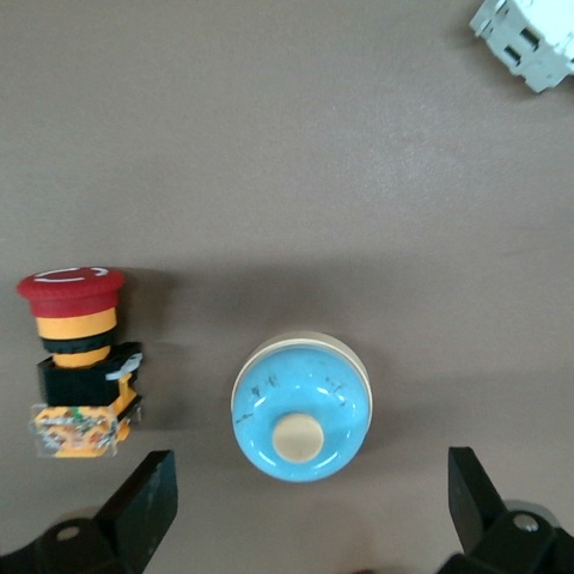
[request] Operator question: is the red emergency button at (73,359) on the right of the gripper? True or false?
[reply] false
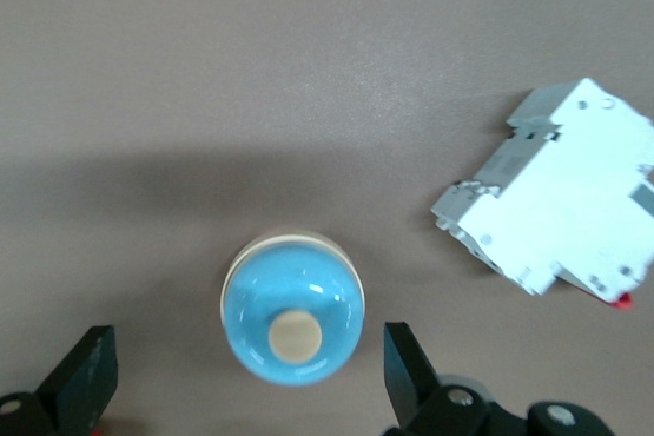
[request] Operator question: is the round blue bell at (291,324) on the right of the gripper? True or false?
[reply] true
